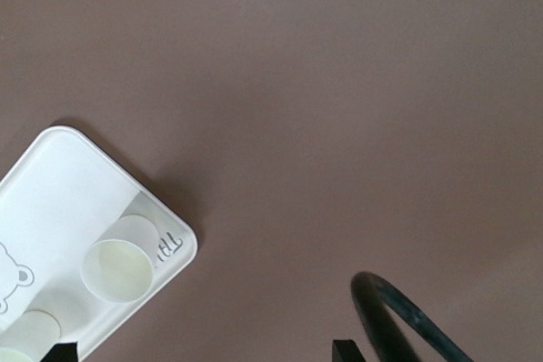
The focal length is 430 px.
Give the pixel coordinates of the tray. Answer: [54, 201]
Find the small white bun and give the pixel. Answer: Can't see any small white bun
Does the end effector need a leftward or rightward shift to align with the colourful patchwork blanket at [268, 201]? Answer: No colourful patchwork blanket in this image
